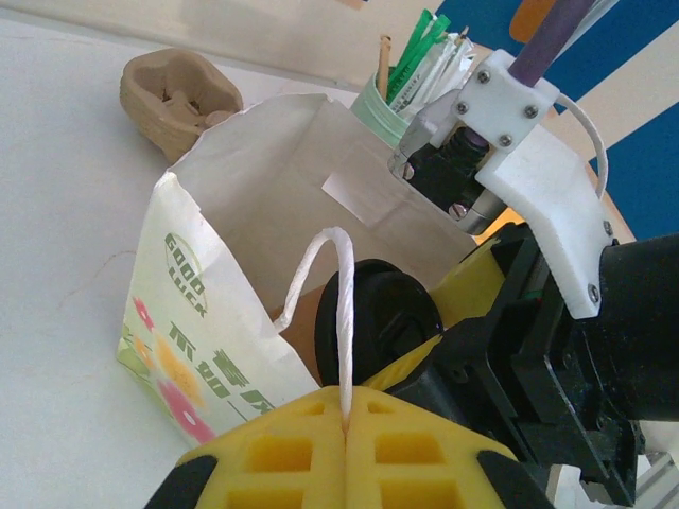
<question>For alignment with the paper bag at (x=291, y=169), would you move the gripper left or right? Use a full sentence.</question>
<answer>Measured against the claw, the paper bag at (x=291, y=169) lies left.</answer>
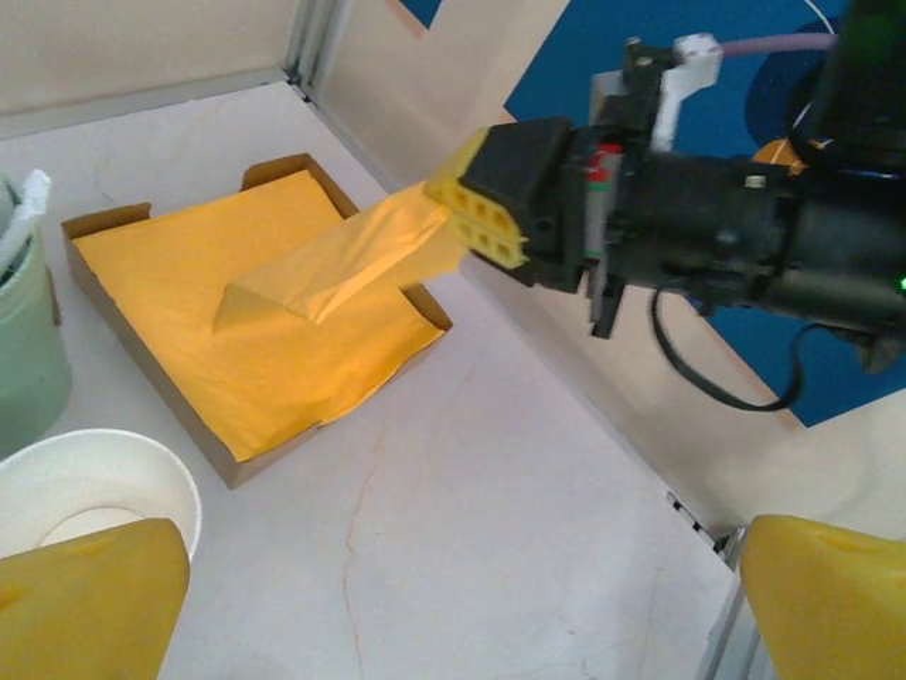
<question>For alignment with the yellow paper at (x=281, y=374), would you move the gripper left or right? Use a full sentence.</question>
<answer>Measured against the claw, the yellow paper at (x=281, y=374) lies left.</answer>
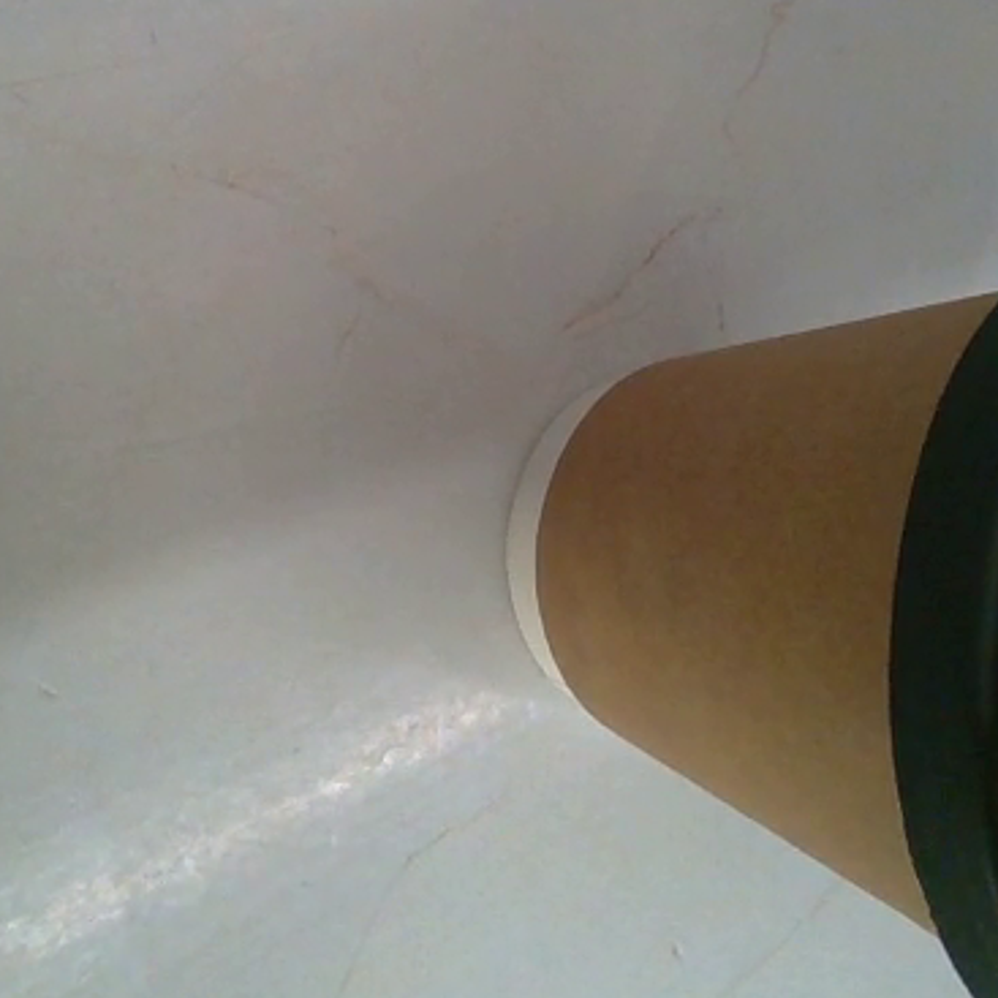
<question>For alignment with the brown cup at (x=708, y=515), would you move the gripper left or right? Use a full sentence.</question>
<answer>Measured against the claw, the brown cup at (x=708, y=515) lies right.</answer>
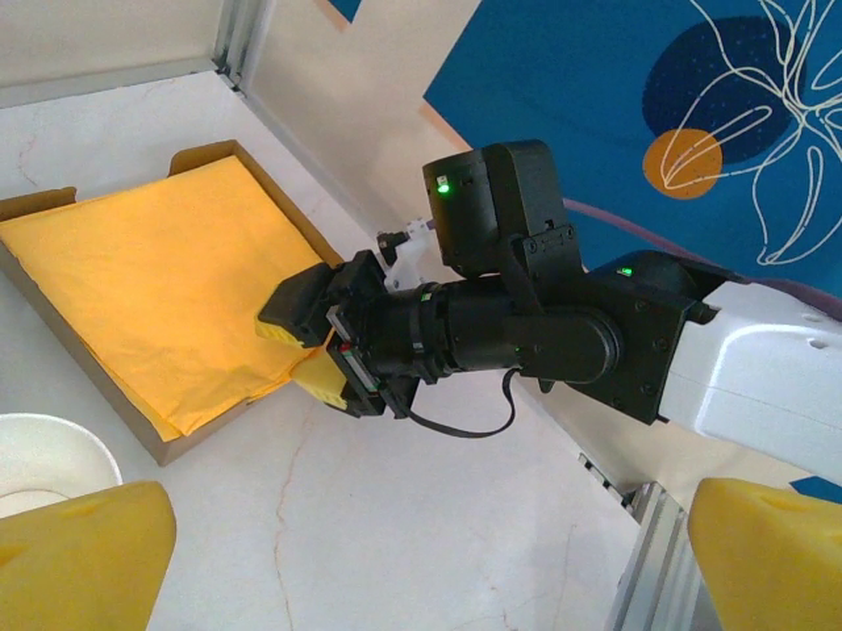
<question>For alignment with the yellow paper at (x=159, y=270), would you move the gripper left or right? Use a full sentence.</question>
<answer>Measured against the claw, the yellow paper at (x=159, y=270) lies left.</answer>
